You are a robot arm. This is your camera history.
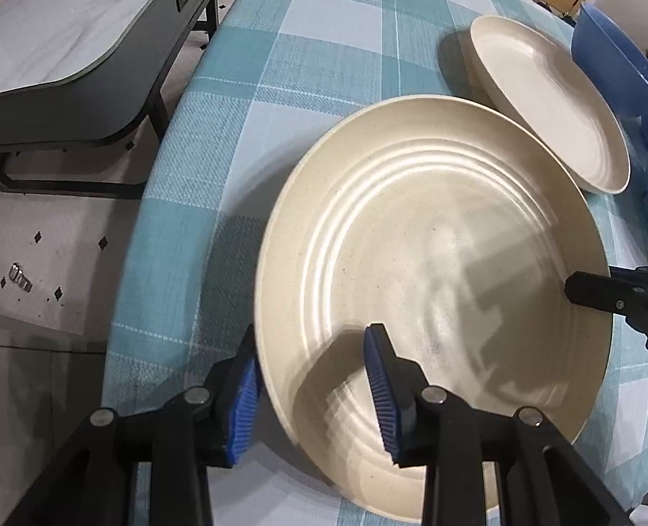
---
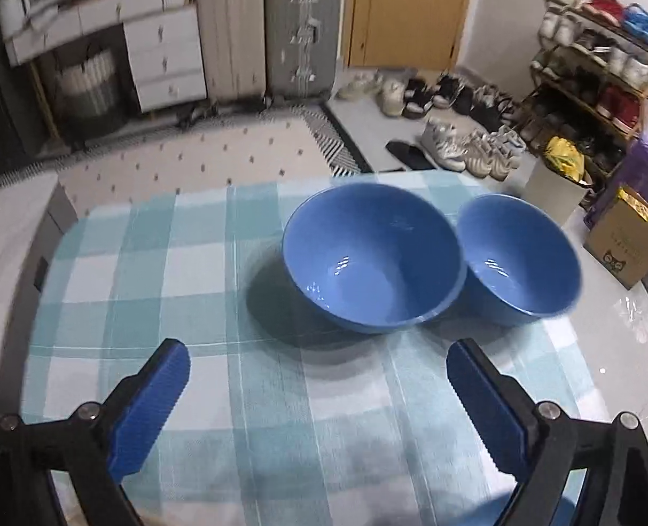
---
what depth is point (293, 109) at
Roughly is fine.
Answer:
149 cm
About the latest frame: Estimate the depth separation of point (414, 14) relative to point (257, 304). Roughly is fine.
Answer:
132 cm
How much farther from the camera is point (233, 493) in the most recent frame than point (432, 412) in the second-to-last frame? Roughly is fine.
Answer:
15 cm
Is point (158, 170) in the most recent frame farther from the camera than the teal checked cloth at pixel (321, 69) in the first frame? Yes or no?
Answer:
yes
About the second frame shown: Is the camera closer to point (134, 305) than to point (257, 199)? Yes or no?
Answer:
yes
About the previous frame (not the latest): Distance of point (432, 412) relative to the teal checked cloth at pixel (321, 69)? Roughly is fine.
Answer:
20 cm
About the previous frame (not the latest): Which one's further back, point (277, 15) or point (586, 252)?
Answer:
point (277, 15)
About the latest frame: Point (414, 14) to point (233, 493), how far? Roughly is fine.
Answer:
244 cm
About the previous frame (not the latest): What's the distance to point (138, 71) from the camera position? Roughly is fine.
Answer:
35 cm
